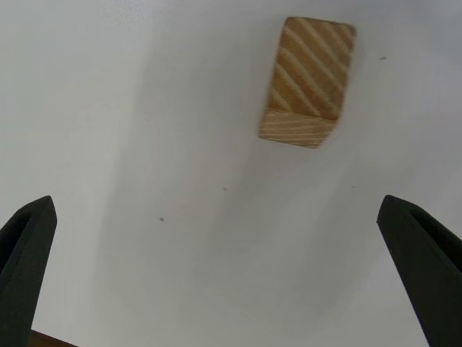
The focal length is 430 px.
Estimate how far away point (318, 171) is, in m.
0.186
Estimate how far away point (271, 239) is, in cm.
21.4
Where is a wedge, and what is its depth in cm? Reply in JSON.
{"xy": [307, 83], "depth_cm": 14.9}
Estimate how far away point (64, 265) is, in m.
0.258
